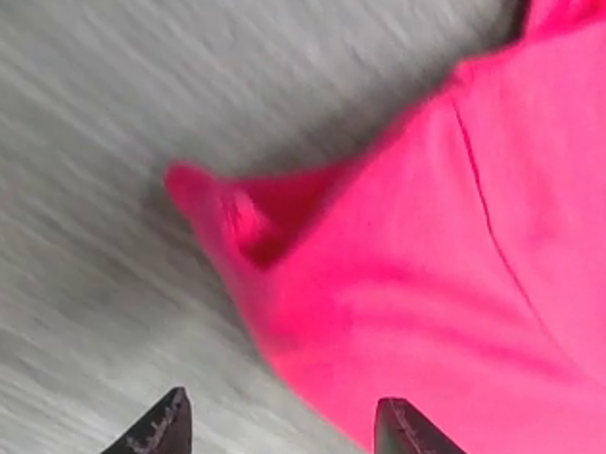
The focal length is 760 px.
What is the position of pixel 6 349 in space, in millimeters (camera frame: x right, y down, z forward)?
(-64, 27, 161)

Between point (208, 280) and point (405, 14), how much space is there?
88mm

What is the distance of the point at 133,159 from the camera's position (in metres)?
0.17

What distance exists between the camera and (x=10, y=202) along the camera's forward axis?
0.16 meters

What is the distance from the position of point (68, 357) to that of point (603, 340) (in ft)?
0.57

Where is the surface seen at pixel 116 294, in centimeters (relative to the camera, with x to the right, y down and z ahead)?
(-4.3, 1.6, 17.3)

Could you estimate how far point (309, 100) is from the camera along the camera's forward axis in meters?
0.20

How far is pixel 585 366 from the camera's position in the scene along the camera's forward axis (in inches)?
9.64

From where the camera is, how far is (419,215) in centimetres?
20.0

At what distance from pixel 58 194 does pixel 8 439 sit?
0.06 m

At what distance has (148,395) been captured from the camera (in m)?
0.18

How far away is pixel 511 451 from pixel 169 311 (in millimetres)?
128

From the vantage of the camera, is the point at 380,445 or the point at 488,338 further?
the point at 488,338

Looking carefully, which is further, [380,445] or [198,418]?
[198,418]

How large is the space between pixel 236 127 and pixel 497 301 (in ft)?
0.30

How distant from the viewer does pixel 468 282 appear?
0.21 m

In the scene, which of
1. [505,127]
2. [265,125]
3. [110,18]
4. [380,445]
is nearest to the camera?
[380,445]

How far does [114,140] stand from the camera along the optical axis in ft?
0.56

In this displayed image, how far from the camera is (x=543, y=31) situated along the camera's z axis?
0.22 meters

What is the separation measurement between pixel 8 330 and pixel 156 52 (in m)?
0.07

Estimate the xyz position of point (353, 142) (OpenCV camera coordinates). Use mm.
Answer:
(13, -22, 203)

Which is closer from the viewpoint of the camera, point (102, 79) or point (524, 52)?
point (102, 79)

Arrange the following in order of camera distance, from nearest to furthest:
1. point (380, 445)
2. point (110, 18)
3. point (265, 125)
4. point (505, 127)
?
point (380, 445) < point (110, 18) < point (265, 125) < point (505, 127)
